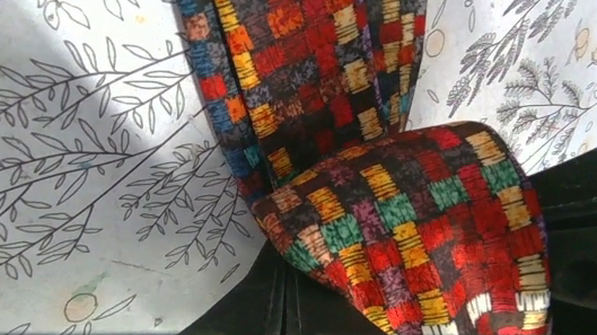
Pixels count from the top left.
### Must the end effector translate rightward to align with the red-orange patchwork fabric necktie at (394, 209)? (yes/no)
Yes.

